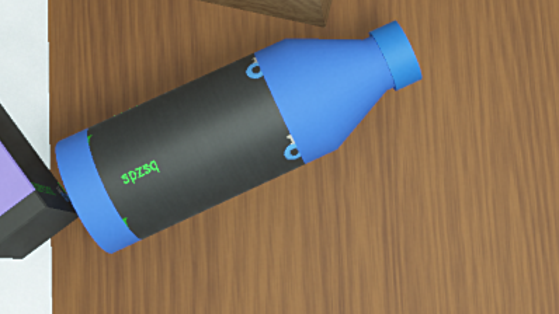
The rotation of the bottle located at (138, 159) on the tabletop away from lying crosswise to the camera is 24°.
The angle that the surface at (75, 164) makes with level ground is 21°.
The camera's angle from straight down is 9°.
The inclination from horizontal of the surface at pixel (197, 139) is 6°.
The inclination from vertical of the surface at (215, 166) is 55°.
